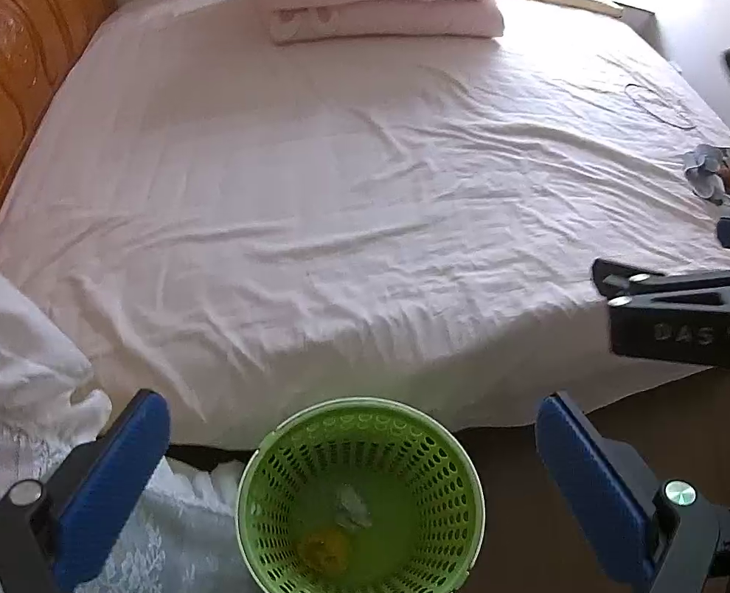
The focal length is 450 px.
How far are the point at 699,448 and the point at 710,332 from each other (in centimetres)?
121.1

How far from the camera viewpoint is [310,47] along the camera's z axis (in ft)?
3.286

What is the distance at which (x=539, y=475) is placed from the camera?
0.940 meters

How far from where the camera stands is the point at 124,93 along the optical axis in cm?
88.1

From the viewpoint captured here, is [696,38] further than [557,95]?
Yes

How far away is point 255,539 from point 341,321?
0.969 feet

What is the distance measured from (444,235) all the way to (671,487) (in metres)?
0.640

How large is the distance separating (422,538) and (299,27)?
3.667 ft

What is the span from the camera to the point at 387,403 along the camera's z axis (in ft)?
1.672

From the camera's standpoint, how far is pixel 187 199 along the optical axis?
70.8 cm

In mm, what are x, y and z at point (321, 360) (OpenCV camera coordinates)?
(-54, 81, 572)

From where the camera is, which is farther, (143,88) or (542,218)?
(143,88)

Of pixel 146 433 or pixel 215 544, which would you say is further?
pixel 215 544

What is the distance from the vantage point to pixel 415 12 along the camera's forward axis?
0.996 meters

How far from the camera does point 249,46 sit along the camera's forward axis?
0.998m

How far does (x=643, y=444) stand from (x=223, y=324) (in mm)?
1016

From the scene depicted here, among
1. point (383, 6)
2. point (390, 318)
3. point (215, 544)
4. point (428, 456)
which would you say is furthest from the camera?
point (383, 6)

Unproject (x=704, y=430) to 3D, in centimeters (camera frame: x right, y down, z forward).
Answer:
(94.1, 38.1, 96.2)

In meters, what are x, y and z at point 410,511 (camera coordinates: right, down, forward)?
(0.072, 0.333, 0.647)

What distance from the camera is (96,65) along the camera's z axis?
3.139 feet

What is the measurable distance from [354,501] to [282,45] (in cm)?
102.4

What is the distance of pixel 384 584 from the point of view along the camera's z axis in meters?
0.571

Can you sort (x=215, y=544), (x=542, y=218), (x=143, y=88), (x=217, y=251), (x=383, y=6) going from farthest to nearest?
(x=383, y=6) → (x=143, y=88) → (x=542, y=218) → (x=217, y=251) → (x=215, y=544)
